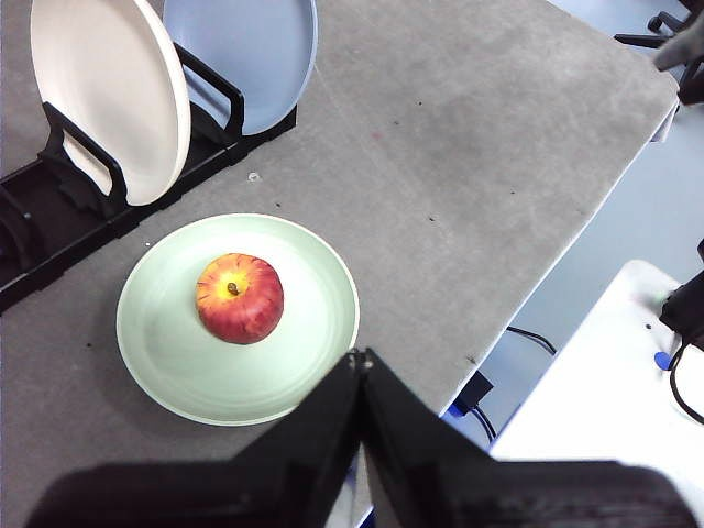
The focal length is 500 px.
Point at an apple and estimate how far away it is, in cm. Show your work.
Location: (240, 297)
Edges: (239, 253), (239, 343)
Size in pixels = 343 − 253 = 90 px
True size ≈ 7.2 cm
Depth = focal length × true size ÷ size in pixels = 500 × 7.2 ÷ 90 = 40.0 cm
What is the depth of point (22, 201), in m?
0.466
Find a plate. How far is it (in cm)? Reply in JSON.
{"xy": [308, 329], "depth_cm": 44.3}
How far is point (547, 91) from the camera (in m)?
0.686
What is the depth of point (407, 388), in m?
0.105
